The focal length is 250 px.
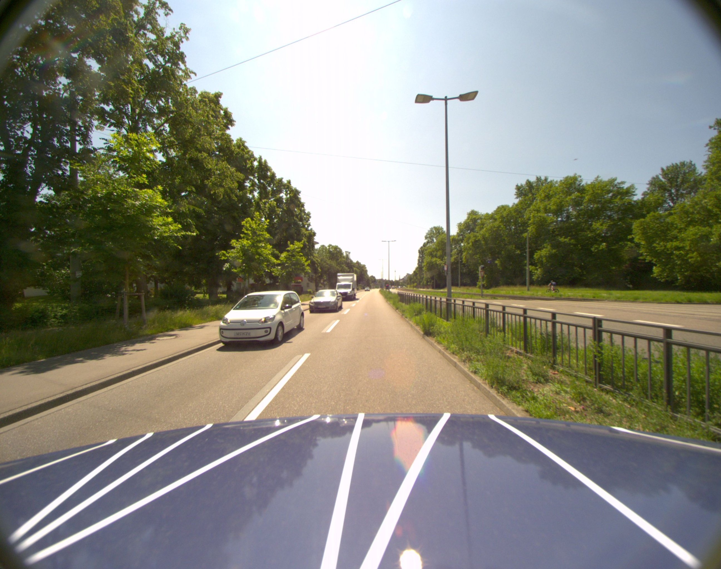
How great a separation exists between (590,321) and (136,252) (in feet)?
57.4

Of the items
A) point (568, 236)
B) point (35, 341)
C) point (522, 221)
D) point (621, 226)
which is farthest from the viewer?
point (522, 221)

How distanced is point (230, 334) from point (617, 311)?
61.7ft

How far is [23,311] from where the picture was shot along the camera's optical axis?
8.76 m

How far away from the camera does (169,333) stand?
870cm

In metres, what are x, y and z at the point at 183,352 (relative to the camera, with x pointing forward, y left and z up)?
(6.50, 4.58, -1.66)

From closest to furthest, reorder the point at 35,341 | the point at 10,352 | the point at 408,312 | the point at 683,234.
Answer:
1. the point at 10,352
2. the point at 35,341
3. the point at 408,312
4. the point at 683,234

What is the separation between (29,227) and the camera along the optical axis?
26.6ft

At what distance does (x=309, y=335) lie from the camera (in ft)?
29.4

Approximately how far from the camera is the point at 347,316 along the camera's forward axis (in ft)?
46.6

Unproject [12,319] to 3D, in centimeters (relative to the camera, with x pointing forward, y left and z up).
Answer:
(816, 1126, -105)

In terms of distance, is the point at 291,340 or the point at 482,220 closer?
the point at 291,340

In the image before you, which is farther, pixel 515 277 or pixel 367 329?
pixel 515 277

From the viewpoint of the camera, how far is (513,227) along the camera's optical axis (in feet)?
222

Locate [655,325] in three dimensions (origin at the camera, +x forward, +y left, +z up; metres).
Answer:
(9.88, -11.44, -1.48)

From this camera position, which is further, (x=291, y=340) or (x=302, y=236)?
(x=302, y=236)

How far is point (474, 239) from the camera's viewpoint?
208 feet

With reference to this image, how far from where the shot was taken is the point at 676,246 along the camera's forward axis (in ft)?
101

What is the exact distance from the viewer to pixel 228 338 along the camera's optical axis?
21.4ft

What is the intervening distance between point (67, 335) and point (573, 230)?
66.8m

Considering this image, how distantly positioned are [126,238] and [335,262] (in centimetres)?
5015

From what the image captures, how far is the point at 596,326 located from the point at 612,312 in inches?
231

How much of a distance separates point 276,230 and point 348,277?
12.7 metres
